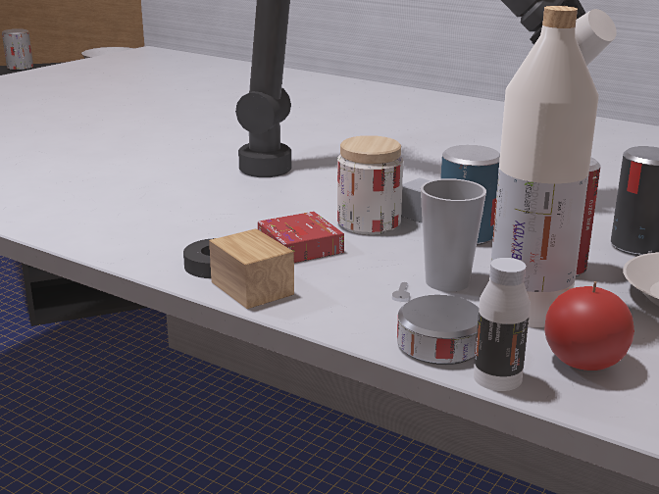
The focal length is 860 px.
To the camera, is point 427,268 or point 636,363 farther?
point 427,268

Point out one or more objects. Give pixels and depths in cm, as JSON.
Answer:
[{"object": "block", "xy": [252, 268], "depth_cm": 89.5}, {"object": "bottle", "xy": [502, 326], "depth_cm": 74.1}, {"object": "box", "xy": [305, 235], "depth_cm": 102.5}]

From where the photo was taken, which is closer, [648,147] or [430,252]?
[430,252]

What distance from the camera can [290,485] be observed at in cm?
202.4

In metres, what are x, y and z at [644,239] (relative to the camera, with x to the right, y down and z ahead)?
(0.379, -0.009, 1.026)

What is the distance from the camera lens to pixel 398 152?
107.3 cm

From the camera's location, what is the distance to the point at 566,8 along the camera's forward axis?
2.594ft

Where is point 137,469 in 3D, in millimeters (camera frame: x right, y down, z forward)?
(-456, 529, 2084)

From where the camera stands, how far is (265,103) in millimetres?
1254

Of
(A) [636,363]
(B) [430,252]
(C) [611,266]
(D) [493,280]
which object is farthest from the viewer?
(C) [611,266]

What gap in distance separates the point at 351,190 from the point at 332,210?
0.343 feet

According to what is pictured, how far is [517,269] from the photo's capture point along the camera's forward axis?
73.3 centimetres

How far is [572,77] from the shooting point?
2.574 feet

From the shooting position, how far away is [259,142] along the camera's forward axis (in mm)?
1292

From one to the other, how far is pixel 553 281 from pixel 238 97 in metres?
1.041

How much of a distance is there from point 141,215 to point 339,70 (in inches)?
35.61

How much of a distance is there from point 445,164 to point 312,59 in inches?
39.46

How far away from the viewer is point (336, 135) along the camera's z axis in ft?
4.946
